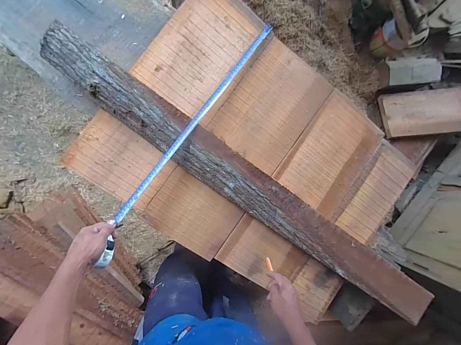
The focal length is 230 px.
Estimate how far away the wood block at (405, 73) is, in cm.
120.4
